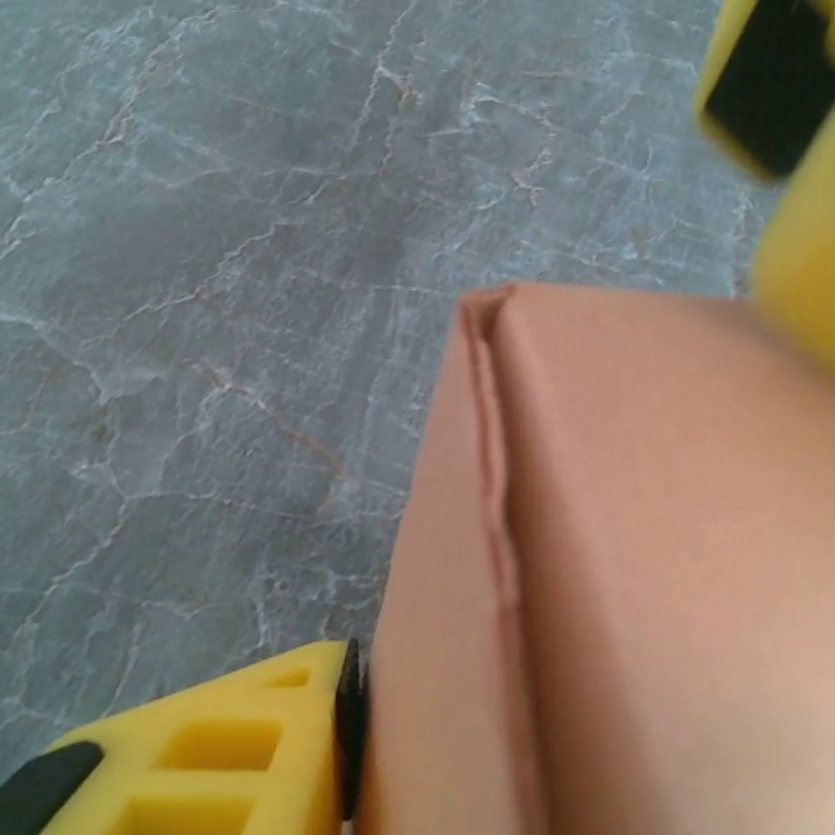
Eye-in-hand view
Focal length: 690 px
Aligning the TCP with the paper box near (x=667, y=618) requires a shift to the right.
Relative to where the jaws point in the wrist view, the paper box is 3.7 centimetres up.
